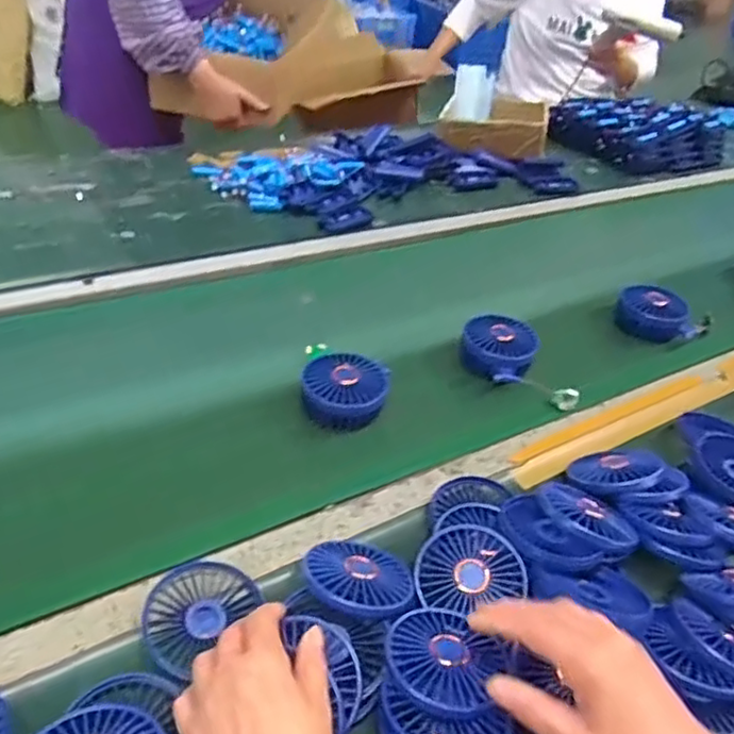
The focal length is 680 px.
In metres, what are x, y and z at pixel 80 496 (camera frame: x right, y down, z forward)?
(-0.291, 0.131, 0.689)

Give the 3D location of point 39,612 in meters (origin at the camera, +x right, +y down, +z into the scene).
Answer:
(-0.305, 0.228, 0.633)

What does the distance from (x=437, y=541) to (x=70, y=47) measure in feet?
4.534

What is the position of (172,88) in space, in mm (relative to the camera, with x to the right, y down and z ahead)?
(-370, -530, 1295)

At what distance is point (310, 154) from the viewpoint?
1.123m

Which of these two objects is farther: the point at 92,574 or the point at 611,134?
the point at 611,134

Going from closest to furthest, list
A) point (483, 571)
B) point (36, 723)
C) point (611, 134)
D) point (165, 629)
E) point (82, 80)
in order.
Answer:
point (36, 723)
point (165, 629)
point (483, 571)
point (611, 134)
point (82, 80)

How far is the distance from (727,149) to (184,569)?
1351 millimetres

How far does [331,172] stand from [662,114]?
0.674m

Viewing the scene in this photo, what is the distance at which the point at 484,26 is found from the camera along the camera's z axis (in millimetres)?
1642

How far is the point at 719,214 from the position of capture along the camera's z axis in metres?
1.268

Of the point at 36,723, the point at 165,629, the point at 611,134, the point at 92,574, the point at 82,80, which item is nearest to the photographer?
the point at 36,723

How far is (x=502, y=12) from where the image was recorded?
160.1cm

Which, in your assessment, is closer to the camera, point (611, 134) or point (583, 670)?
point (583, 670)

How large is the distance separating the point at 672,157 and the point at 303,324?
0.843 m

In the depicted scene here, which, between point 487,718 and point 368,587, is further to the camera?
point 368,587

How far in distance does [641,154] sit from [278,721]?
1.224 metres

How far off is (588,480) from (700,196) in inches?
34.08

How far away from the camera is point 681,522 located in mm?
586

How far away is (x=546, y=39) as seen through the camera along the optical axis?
5.097 feet

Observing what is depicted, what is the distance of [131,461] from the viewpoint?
731 millimetres

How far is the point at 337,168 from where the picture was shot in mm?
1092

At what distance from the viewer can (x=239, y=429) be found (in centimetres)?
80.8
